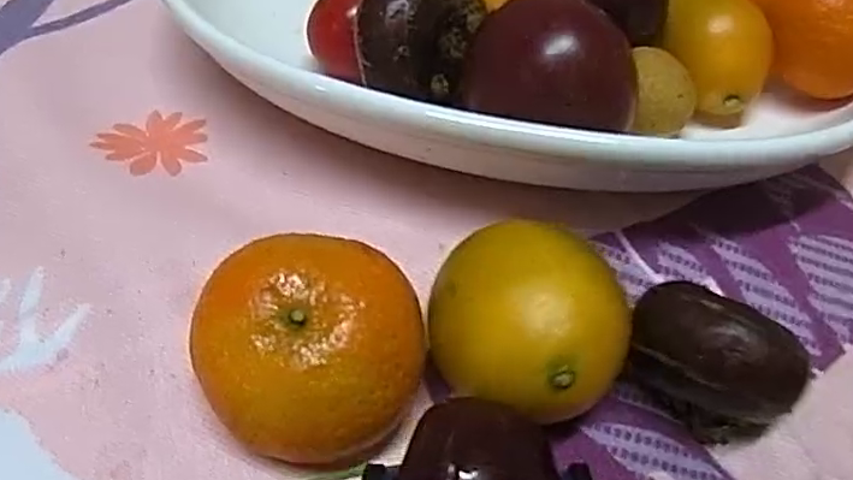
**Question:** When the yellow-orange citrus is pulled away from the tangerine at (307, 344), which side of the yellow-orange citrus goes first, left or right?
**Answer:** right

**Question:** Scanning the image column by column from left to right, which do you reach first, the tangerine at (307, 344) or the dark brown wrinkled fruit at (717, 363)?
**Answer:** the tangerine

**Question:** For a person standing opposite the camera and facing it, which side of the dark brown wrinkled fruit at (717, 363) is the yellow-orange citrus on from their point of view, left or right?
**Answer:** right

